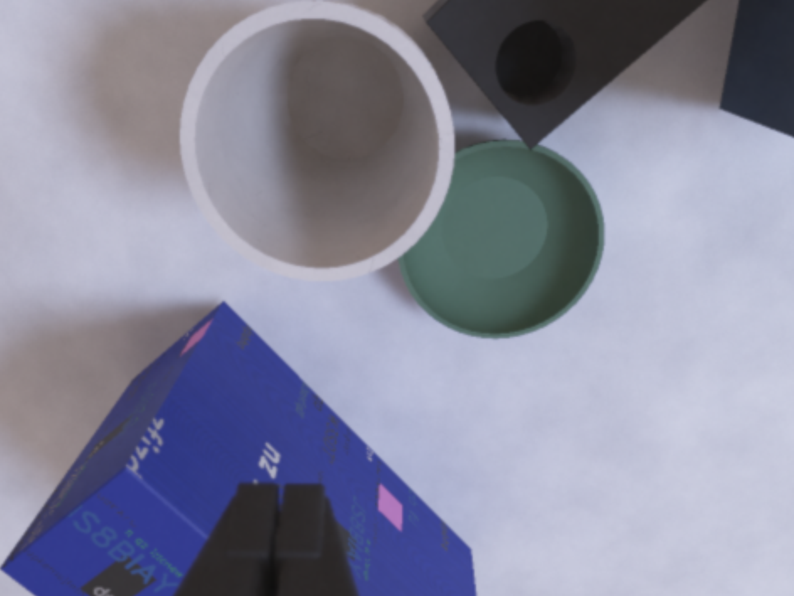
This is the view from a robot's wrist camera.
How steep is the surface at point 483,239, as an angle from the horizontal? About 0 deg.
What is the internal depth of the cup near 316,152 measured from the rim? About 113 mm.
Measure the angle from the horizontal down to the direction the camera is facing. About 68 deg.
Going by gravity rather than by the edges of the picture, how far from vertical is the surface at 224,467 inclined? About 0 deg.
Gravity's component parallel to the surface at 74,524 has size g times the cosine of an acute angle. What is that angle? About 89 deg.
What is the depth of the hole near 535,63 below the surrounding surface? About 26 mm.
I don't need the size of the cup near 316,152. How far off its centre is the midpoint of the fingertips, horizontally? About 34 mm.
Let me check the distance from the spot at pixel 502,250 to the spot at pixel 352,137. About 87 mm.
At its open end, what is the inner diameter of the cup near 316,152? About 72 mm.
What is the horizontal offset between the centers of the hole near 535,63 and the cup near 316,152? About 73 mm.
